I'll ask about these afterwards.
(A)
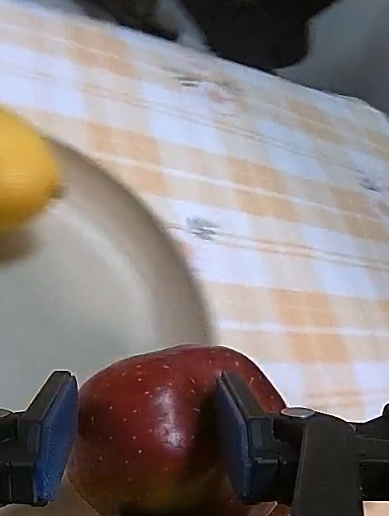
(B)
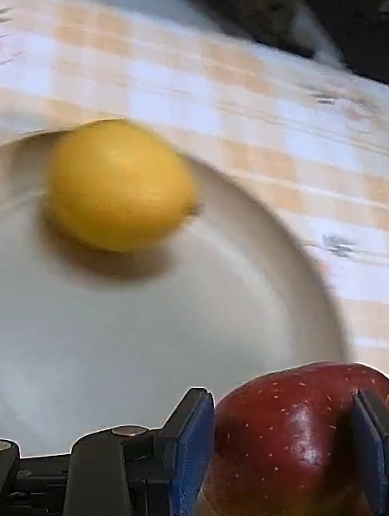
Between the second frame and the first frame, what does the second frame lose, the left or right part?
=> right
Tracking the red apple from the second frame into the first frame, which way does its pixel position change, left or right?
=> left
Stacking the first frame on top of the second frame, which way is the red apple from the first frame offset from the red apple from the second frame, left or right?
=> left
